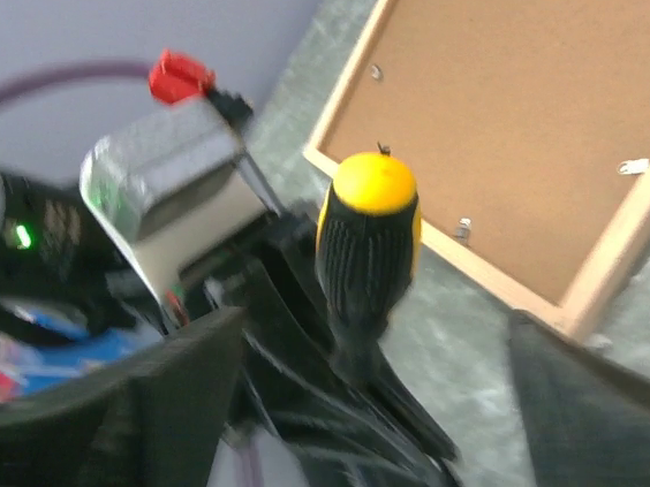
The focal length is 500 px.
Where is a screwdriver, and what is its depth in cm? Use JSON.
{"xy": [368, 227], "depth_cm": 12.6}
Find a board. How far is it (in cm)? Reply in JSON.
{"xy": [521, 85], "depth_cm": 36.0}
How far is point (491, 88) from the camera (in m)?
0.378
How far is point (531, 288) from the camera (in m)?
0.314
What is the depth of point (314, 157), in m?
0.514
